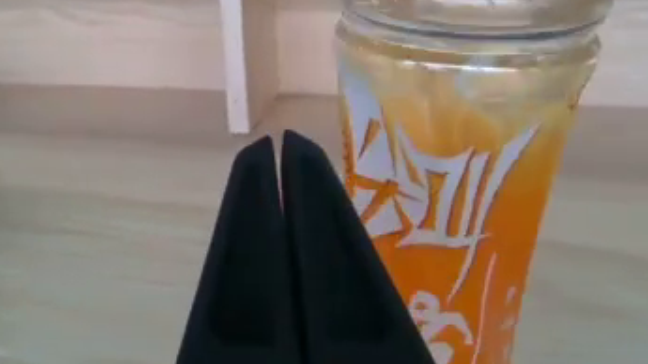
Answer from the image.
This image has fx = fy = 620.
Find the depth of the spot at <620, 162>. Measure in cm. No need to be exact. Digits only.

42

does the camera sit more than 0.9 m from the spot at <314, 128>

No.

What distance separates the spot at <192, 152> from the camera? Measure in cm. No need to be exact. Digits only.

46

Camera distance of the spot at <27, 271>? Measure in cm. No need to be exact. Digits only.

33

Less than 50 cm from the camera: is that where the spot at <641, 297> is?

Yes.

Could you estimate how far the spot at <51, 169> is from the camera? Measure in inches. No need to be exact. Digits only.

18

